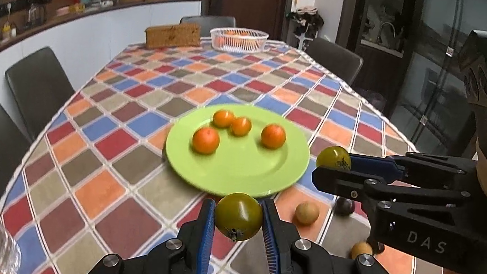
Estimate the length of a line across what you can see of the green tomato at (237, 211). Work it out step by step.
Actual size ≈ 2.5 cm
Opposite edges: (237, 193), (239, 241)
Size in pixels = √((239 − 237)² + (241 − 193)²) = 48 px
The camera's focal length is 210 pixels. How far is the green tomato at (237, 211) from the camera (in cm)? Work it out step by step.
Depth = focal length × actual size / size in pixels = 210 × 2.5 / 48 = 10.9 cm
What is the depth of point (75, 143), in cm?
31.5
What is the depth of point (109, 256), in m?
0.064
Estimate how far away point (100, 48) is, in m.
1.362
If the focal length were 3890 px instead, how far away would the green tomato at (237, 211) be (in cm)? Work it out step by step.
Depth = focal length × actual size / size in pixels = 3890 × 2.5 / 48 = 202.6 cm
